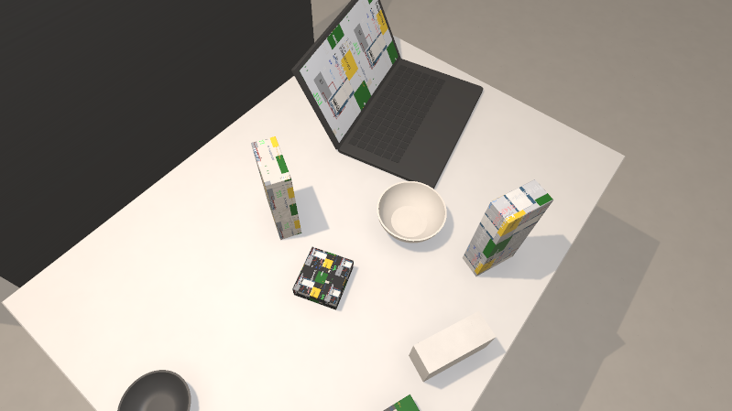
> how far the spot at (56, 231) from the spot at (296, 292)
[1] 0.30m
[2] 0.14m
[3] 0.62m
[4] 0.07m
3
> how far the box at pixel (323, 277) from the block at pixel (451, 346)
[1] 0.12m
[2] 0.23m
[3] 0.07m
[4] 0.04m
2
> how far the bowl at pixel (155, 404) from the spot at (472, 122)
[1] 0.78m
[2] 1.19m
1
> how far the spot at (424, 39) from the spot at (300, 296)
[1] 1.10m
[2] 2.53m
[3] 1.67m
3
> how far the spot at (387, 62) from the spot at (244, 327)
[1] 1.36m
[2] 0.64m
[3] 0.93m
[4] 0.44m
2
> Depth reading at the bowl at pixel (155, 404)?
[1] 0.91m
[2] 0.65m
2
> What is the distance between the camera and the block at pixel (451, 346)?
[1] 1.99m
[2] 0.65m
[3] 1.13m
2
